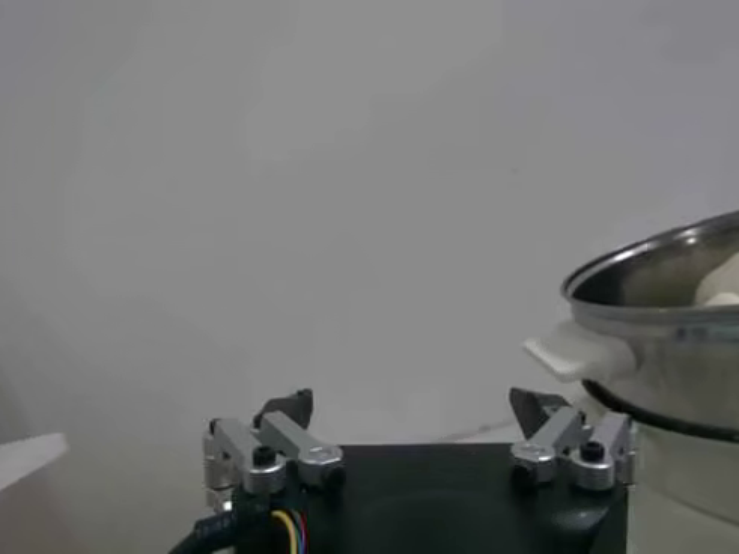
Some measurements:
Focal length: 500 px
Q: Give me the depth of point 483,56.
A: Approx. 0.615 metres
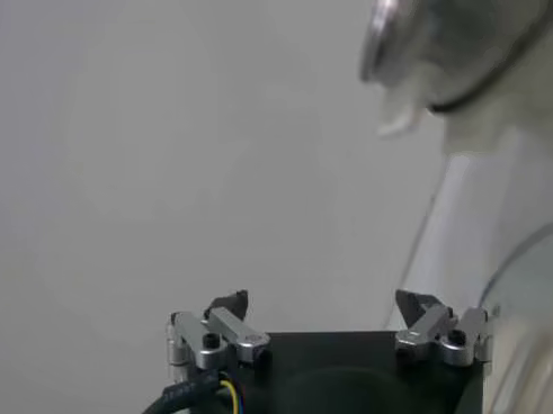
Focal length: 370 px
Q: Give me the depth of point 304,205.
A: Approx. 0.621 metres
